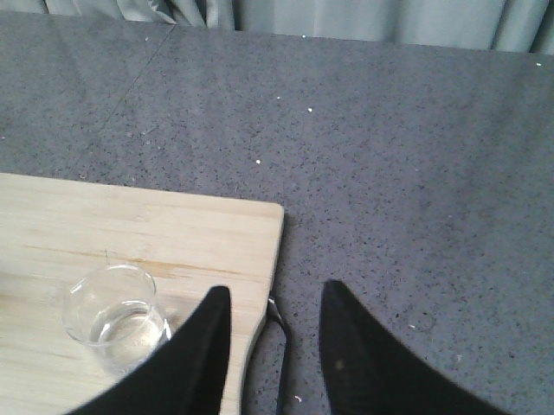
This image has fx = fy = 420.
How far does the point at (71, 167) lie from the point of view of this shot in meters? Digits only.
0.415

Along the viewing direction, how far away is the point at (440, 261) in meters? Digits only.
0.338

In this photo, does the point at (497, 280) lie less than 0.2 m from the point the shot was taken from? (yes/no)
no

